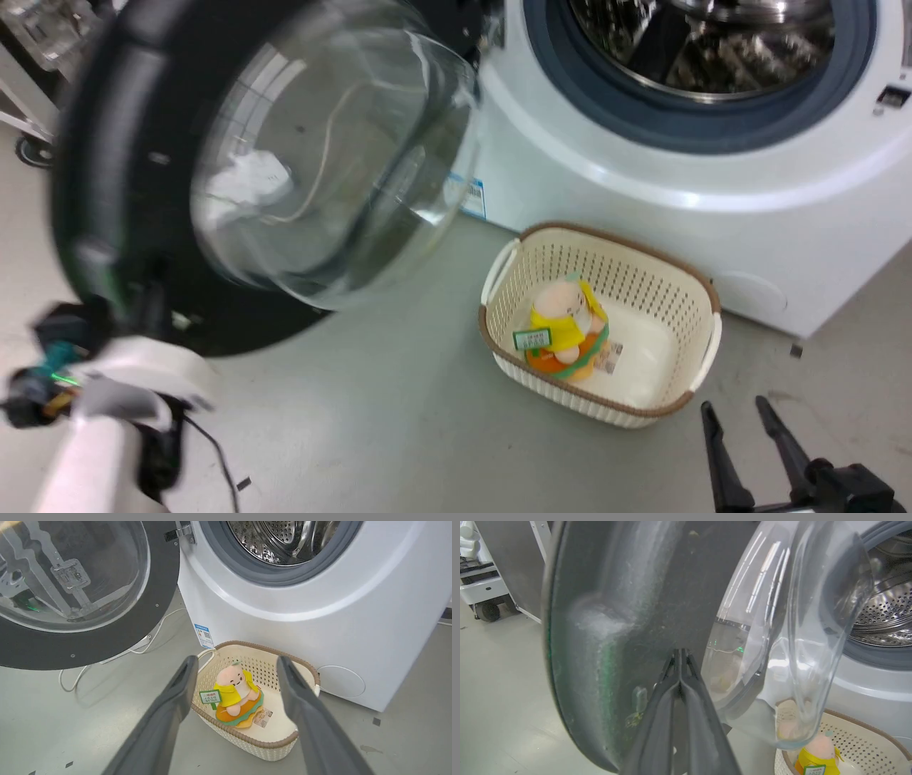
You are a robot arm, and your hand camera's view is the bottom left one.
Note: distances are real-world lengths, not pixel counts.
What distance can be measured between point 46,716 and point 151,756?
943 mm

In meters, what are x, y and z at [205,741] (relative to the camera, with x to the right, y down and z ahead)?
(-0.054, 0.250, 0.520)

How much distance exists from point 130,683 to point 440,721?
3.092 feet

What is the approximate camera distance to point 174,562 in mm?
483

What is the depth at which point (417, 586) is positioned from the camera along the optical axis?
0.266 meters

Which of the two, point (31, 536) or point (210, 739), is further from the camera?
point (210, 739)

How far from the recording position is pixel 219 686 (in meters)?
0.472

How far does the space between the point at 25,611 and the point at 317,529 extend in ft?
2.559

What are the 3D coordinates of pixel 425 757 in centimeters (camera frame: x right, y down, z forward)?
(43.5, 24.0, 38.9)

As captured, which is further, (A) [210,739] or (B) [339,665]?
(A) [210,739]

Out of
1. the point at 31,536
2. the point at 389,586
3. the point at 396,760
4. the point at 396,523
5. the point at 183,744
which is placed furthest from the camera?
the point at 183,744

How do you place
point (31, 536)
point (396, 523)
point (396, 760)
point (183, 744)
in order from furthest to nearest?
point (183, 744), point (396, 760), point (31, 536), point (396, 523)

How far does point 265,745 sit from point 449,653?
26.94 inches

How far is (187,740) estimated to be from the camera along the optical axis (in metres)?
0.534

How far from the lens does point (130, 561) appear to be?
0.435 meters

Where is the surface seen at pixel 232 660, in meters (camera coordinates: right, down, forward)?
(0.019, 0.039, 0.597)

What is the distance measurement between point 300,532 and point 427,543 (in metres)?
0.494

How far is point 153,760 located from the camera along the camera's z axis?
61 millimetres

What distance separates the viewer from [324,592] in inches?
14.67

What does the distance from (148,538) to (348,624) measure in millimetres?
450

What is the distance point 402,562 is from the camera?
0.857ft

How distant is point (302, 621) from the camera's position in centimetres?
42.2

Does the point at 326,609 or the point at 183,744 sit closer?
the point at 326,609
